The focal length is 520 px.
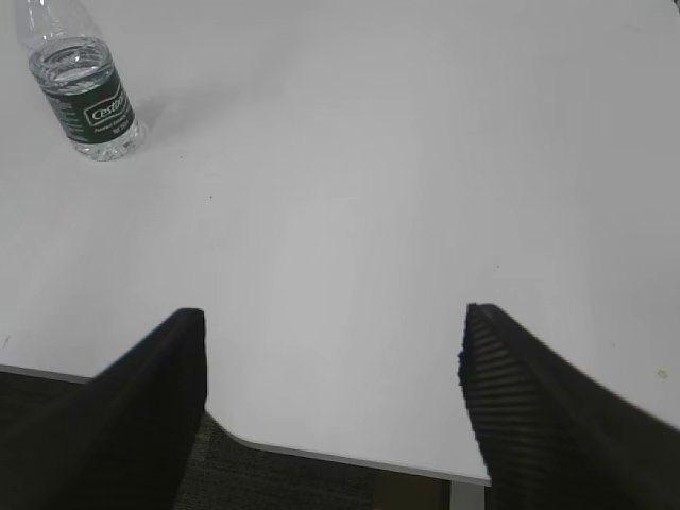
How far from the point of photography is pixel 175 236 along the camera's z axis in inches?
16.50

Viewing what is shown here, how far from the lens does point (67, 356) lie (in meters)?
0.355

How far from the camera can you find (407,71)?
0.555 metres

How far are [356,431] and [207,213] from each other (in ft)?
0.700

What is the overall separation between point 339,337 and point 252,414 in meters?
0.078

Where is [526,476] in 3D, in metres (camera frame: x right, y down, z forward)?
(0.031, 0.040, 0.088)

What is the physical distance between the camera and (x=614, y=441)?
69 mm

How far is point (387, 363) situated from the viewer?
0.358 meters

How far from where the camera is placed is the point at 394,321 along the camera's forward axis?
14.84 inches

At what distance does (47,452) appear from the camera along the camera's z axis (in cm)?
6.7

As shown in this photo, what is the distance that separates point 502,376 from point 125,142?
43.6 cm

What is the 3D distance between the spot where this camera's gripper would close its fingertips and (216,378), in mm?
251

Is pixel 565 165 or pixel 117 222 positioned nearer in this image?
pixel 117 222

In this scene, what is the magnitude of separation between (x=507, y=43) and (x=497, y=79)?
0.069 metres

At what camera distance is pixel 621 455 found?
0.213ft

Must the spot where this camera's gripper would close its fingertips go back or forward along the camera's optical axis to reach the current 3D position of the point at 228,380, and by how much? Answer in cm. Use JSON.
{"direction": "forward", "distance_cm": 22.7}

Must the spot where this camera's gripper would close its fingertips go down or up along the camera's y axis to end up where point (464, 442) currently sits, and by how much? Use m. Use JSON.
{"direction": "down", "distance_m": 0.105}

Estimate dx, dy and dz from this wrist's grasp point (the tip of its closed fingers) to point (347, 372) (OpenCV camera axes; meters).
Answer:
(0.005, 0.067, 0.232)

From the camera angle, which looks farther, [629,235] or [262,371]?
[629,235]

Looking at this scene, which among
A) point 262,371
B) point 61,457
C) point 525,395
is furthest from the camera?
point 262,371

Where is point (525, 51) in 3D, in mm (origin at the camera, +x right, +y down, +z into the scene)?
(202, -204, 581)

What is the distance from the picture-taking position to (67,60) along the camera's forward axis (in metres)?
0.387

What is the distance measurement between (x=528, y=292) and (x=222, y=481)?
0.858 meters

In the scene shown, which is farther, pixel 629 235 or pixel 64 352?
pixel 629 235

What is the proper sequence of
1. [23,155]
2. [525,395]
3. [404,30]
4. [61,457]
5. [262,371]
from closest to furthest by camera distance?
1. [61,457]
2. [525,395]
3. [262,371]
4. [23,155]
5. [404,30]

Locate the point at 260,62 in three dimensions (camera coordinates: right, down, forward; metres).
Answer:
(-0.087, -0.185, 0.558)

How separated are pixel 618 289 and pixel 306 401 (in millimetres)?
250
